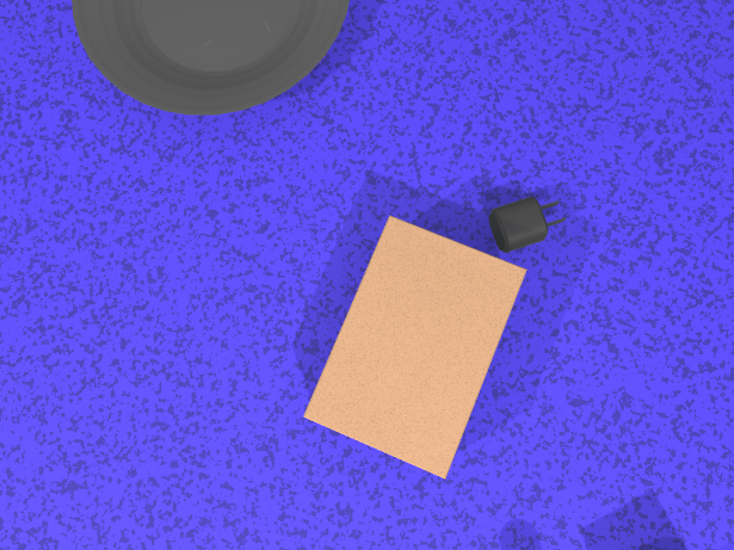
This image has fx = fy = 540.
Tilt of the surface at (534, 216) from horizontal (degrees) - 1 degree
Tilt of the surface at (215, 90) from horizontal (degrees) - 24 degrees
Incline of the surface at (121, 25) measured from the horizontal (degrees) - 23 degrees
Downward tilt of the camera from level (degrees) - 78 degrees
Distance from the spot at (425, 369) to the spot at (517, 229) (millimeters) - 116 mm
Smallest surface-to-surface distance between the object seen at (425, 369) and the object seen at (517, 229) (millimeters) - 19 mm
